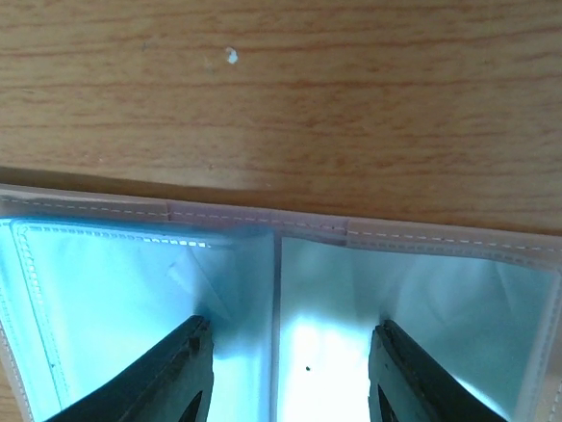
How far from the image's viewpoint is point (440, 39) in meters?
0.07

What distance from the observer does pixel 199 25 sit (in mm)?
77

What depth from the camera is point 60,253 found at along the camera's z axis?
100 mm

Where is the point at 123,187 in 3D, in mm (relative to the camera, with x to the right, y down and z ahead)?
(-39, -6, 95)

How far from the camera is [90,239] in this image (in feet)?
0.32

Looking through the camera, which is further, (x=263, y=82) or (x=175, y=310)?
(x=175, y=310)

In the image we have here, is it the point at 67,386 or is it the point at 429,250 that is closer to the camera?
the point at 429,250

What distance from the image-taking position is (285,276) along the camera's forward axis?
0.310 feet

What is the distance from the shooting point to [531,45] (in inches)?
2.66

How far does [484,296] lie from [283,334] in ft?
0.17

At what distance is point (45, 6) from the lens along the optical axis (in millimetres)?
81

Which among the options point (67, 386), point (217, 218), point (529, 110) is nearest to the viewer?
point (529, 110)

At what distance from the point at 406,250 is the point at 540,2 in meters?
0.06

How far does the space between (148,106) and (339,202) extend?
48 mm

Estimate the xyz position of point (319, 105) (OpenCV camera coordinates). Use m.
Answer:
(0.008, -0.022, 0.079)

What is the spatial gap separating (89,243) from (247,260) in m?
0.04

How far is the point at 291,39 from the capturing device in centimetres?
7.5

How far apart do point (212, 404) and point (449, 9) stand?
0.12 meters

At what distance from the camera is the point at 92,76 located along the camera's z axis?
0.09m

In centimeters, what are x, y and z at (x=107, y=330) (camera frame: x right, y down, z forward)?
(-4.9, 3.4, 10.7)

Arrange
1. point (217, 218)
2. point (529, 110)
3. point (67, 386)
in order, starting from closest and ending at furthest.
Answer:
point (529, 110)
point (217, 218)
point (67, 386)

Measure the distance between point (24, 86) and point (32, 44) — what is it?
0.033ft

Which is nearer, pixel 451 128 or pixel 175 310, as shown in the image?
pixel 451 128
